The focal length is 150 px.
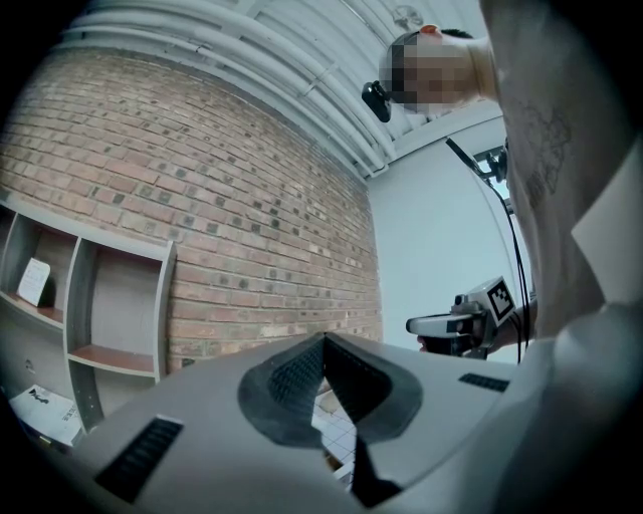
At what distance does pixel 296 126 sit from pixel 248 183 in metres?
0.84

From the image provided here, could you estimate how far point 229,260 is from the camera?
508 millimetres

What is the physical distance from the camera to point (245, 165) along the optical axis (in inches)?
24.80

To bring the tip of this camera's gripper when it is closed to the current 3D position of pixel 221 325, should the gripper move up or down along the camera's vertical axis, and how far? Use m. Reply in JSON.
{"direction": "down", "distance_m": 0.179}

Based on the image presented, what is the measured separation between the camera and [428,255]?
1116 millimetres

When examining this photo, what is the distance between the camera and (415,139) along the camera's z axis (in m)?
1.26

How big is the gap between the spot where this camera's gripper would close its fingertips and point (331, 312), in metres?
0.75

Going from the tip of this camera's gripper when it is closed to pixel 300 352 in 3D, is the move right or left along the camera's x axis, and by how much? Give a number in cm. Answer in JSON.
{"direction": "left", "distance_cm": 2.0}

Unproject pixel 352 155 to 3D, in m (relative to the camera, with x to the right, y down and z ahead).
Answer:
(0.286, -0.972, 1.274)

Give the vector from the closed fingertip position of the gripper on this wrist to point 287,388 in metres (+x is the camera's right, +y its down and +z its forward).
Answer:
(-0.026, 0.014, -0.047)

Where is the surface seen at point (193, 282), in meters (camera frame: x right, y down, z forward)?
(-0.415, 0.083, 0.403)

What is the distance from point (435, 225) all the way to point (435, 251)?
0.770 feet

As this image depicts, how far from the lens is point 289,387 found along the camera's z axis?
0.07m

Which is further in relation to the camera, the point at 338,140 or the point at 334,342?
the point at 338,140

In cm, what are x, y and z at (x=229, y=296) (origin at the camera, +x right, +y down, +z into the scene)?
(-32.5, 13.9, 47.8)

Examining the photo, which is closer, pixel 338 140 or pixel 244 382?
pixel 244 382

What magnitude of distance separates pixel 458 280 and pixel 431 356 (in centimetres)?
128.8

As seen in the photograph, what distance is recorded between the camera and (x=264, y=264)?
607 millimetres

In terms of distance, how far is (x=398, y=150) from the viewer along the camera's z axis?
138.6 centimetres

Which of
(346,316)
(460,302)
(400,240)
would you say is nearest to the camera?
(460,302)

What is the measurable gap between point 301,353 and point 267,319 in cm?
55.2

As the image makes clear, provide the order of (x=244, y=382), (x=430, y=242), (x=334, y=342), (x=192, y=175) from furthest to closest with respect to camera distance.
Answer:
1. (x=430, y=242)
2. (x=192, y=175)
3. (x=334, y=342)
4. (x=244, y=382)

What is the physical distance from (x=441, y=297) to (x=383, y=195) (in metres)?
1.19

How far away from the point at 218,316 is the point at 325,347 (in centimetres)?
50.0

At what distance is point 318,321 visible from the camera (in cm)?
74.0

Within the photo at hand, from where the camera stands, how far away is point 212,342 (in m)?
0.40

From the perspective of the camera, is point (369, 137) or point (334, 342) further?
point (369, 137)
